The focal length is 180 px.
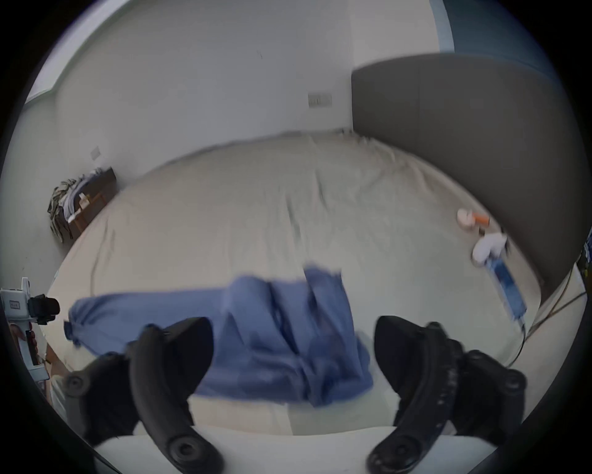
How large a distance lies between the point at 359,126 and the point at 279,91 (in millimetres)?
624

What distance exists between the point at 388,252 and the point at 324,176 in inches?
13.13

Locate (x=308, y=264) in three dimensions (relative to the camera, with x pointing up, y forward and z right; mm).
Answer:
(-43, 287, 21)

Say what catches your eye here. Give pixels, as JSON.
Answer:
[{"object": "dark headboard", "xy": [464, 153]}, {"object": "cable", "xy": [524, 338]}]

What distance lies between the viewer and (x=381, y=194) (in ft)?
1.393

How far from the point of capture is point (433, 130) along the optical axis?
443 millimetres

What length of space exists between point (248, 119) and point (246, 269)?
1.236m

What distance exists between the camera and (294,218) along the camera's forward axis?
0.378m

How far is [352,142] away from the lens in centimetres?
89.4

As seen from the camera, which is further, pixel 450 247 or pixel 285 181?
pixel 285 181

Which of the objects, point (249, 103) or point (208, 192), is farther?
point (249, 103)

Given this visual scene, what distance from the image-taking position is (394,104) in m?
0.602

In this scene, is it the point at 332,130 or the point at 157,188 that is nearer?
the point at 157,188

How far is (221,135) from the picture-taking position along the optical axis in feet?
3.646

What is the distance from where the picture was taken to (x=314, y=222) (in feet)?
1.197

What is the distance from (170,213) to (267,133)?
100.7cm

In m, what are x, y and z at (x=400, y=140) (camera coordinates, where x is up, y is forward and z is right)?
(0.477, 0.673, 0.509)

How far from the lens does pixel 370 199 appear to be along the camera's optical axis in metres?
0.412
